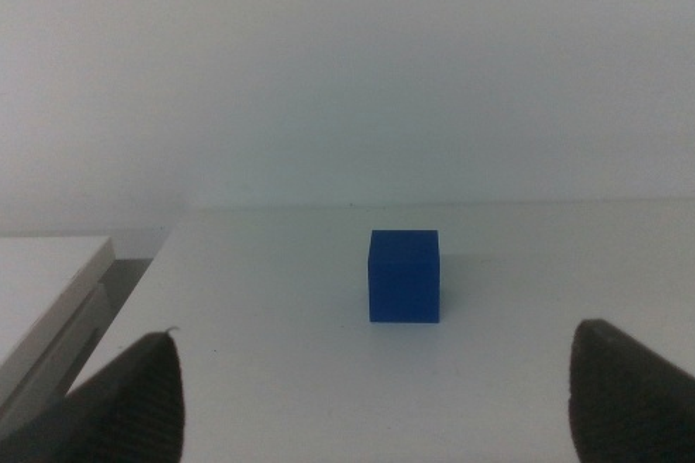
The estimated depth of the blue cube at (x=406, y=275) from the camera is 17.2 inches.
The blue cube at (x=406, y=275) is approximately 1.9 inches in width.
